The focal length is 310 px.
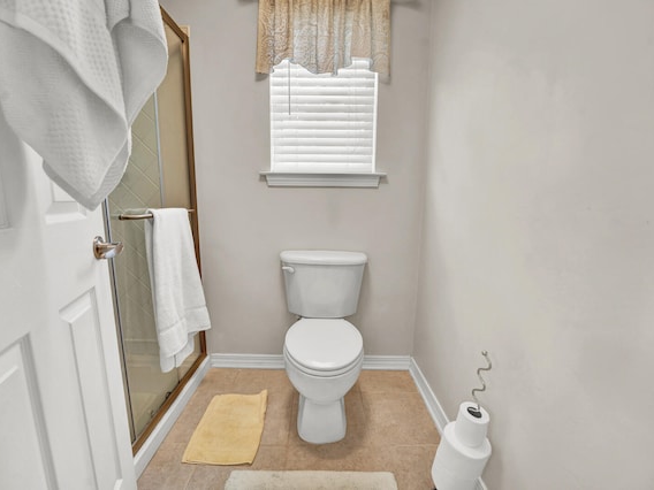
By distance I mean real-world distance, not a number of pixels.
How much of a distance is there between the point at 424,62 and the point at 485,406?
5.23ft

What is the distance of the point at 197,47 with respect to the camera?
61.7 inches

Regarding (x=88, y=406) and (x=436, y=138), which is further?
(x=436, y=138)

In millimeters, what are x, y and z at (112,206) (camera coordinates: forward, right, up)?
(1092, -770, 139)

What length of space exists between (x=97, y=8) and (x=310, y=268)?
1.26 metres

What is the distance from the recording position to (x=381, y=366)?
186 cm

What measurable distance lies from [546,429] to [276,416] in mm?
1113

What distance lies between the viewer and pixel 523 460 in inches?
33.3

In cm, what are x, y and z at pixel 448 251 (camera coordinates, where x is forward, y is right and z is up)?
(137, 54, -3)

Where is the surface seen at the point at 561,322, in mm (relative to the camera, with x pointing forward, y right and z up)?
(731, 559, -185)

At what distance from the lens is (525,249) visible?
0.86m

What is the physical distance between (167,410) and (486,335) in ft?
4.54

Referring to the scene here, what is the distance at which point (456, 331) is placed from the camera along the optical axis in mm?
1266

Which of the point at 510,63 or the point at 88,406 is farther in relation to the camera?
the point at 510,63

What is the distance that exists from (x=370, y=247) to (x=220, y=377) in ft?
3.75

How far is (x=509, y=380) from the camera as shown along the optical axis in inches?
36.0

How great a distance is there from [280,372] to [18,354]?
1.45m

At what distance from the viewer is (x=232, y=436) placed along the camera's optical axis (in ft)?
4.39

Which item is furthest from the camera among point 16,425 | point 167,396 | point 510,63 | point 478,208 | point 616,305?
point 167,396

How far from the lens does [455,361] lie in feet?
4.18

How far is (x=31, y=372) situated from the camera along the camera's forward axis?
55 cm

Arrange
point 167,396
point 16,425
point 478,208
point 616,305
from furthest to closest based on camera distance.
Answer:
point 167,396
point 478,208
point 616,305
point 16,425

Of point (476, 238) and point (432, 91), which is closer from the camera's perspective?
point (476, 238)
